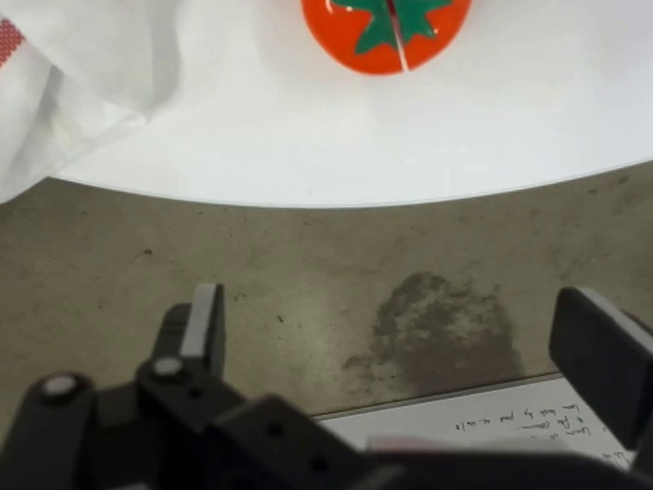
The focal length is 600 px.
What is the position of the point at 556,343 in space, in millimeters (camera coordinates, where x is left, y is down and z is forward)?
(-61, 26, 167)

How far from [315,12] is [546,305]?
130.7 centimetres

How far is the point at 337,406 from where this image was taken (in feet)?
5.067

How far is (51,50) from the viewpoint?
0.178 m

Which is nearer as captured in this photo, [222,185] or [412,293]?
[222,185]

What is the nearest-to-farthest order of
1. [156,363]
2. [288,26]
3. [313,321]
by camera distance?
[156,363] < [288,26] < [313,321]

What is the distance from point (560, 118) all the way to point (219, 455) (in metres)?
0.237

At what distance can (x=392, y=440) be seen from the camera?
1.432 m

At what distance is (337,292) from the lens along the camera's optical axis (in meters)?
1.335

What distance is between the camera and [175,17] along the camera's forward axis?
239mm

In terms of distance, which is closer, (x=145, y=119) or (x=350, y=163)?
(x=145, y=119)

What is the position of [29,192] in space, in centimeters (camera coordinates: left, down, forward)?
(57.9, -10.2, 112.8)

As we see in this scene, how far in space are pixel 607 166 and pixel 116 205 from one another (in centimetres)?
102.3

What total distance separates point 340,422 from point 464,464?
1.464 m

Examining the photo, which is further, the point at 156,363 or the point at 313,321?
the point at 313,321

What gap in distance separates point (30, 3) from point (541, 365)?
4.926 feet

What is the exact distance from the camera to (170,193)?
28.8 centimetres

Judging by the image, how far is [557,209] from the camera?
49.44 inches

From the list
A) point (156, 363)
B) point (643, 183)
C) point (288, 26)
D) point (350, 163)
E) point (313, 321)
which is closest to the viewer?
point (156, 363)

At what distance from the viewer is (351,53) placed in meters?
0.211

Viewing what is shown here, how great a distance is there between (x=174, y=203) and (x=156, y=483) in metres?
1.097

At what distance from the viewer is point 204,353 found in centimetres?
12.1

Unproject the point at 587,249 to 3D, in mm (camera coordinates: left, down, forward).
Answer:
(-544, 9, 1316)
